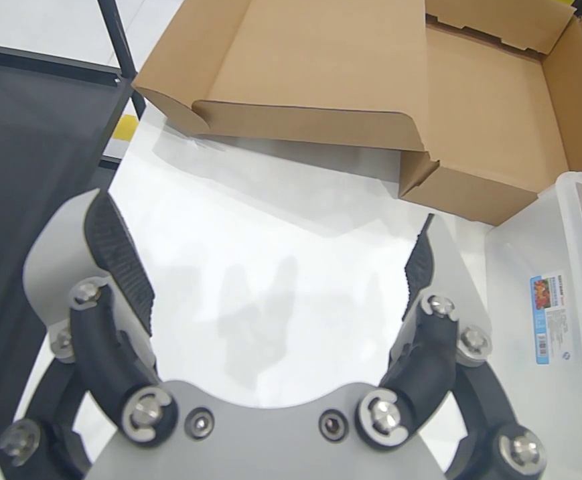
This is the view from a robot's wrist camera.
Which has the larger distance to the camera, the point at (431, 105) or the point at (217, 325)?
the point at (431, 105)
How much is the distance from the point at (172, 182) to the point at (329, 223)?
approx. 0.149 metres
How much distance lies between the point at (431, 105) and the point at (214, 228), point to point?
approx. 0.288 metres
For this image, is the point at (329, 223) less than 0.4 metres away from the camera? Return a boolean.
true
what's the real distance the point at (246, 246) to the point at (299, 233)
approx. 0.049 metres
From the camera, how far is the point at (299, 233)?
approx. 0.289 metres
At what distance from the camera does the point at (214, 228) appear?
approx. 0.276 metres
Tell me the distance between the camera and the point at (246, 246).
approx. 0.276 metres
